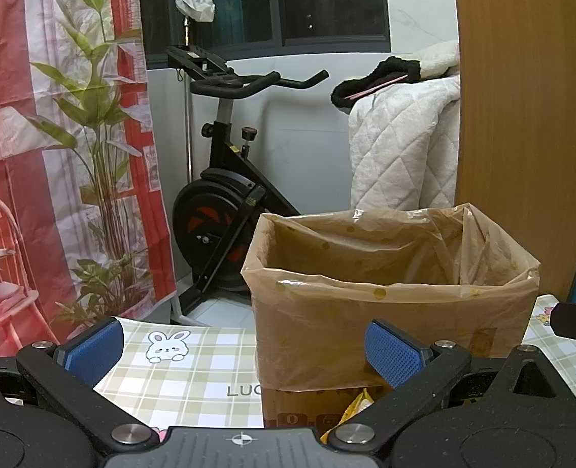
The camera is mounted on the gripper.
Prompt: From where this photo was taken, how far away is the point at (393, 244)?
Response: approximately 0.47 m

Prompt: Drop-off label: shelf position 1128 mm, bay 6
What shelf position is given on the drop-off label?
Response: The shelf position is 1128 mm.

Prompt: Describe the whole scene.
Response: A large open brown container stands on a table with a pale checked cloth, and something shiny and yellow sits in front of it. Behind the table are a black exercise bike, a white quilted item with dark fabric on top, and a red and white curtain with a plant print. Parts of a black gripper with blue pads show along the bottom of the photo.

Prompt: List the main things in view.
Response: Brown container, exercise bike, white quilted item, plant-print curtain, checked tablecloth, yellow packet, black gripper

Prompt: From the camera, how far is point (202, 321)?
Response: approximately 1.39 m

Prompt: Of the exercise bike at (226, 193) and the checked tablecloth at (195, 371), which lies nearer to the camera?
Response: the checked tablecloth

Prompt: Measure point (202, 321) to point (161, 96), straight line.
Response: approximately 0.92 m

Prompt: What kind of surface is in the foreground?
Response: A table with a pale checked cloth

